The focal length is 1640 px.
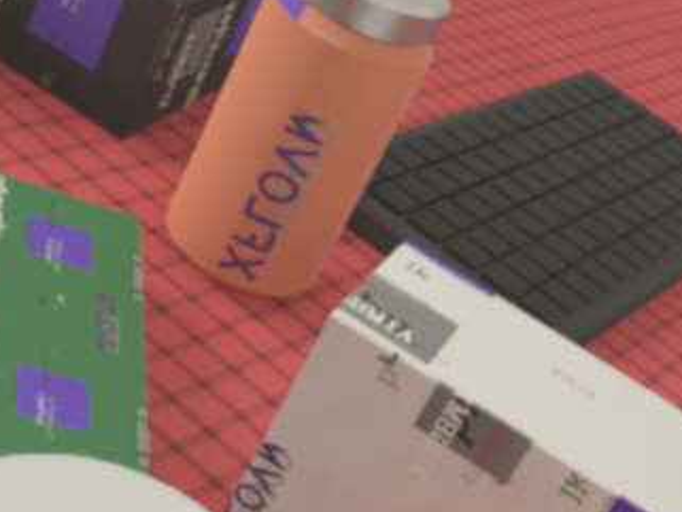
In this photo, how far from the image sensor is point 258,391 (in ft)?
1.781

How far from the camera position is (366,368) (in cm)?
44.6

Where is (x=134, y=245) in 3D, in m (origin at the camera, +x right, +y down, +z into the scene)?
(-0.068, -0.004, 0.541)

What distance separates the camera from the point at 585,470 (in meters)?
0.434

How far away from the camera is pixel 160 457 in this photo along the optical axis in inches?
19.35

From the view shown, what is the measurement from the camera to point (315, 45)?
537mm

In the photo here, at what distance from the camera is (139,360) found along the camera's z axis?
0.489m

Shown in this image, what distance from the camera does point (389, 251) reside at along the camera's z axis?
25.87 inches

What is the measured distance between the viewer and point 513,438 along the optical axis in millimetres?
437

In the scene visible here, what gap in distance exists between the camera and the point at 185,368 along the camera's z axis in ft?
1.758
